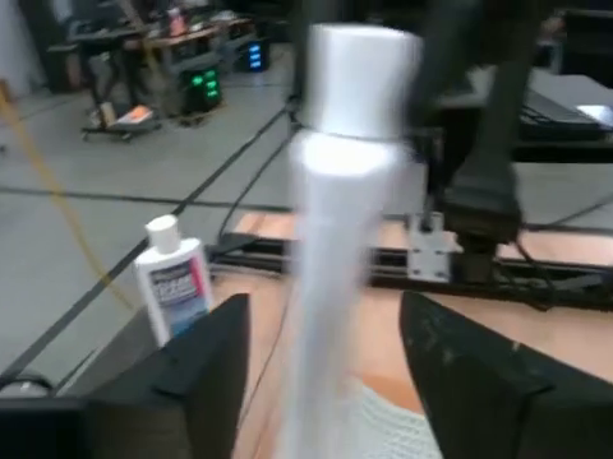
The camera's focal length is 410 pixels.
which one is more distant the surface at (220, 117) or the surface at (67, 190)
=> the surface at (220, 117)
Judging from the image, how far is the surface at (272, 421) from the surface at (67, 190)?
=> about 3.25 m
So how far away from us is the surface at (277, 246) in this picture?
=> about 0.65 m
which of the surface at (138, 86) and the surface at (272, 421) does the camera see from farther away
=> the surface at (138, 86)
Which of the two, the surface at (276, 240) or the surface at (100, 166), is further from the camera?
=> the surface at (100, 166)
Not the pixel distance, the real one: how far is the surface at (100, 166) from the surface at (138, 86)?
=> about 1.17 m
